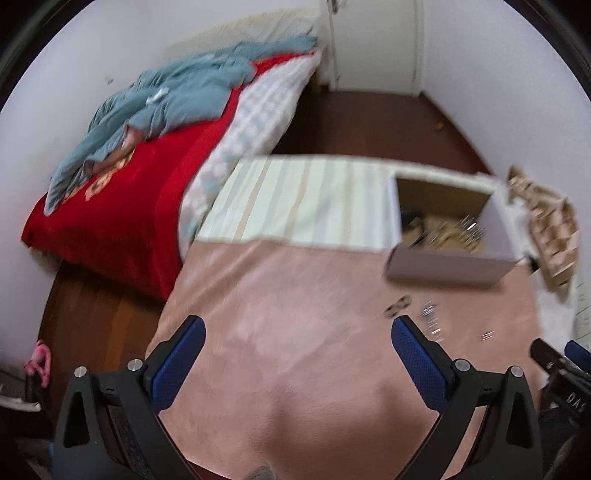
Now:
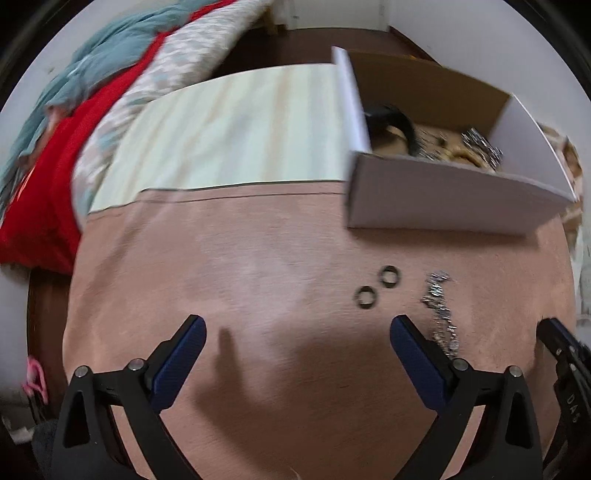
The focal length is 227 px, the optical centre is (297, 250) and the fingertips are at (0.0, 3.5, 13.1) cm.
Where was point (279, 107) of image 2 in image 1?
[347, 198]
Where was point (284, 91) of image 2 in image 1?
[350, 186]
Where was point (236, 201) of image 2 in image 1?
[324, 255]
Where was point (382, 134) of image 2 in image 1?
[407, 225]
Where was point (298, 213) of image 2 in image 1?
[359, 266]
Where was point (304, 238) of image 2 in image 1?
[361, 280]
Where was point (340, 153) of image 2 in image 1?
[382, 237]
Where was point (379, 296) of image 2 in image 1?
[397, 312]
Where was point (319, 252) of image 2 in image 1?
[369, 287]
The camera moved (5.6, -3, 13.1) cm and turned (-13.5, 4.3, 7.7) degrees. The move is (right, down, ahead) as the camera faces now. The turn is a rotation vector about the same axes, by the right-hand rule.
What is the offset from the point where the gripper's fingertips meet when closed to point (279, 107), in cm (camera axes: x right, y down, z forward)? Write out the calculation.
Same point in image 1: (347, 198)
Lens distortion: too large to triangulate
Estimated depth ≈ 19.3 cm
Right of the camera ≈ -1.8 cm
Down from the camera ≈ -14.3 cm
From the fingertips = (right, down, depth) - fingertips = (-1.8, -14.3, 19.3) - (0.0, 3.5, 13.1) = (-1.8, -17.8, 6.2) cm
Would closing now pinch that exact spot? no
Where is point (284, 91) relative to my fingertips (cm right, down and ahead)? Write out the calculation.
Same point in image 1: (350, 186)
Lens distortion: too large to triangulate
Estimated depth ≈ 20.3 cm
Right of the camera ≈ -1.3 cm
Down from the camera ≈ -17.4 cm
From the fingertips = (right, down, depth) - fingertips = (-1.3, -17.4, 20.3) - (0.0, 3.5, 13.1) = (-1.3, -20.9, 7.2) cm
Would closing now pinch that exact spot? no
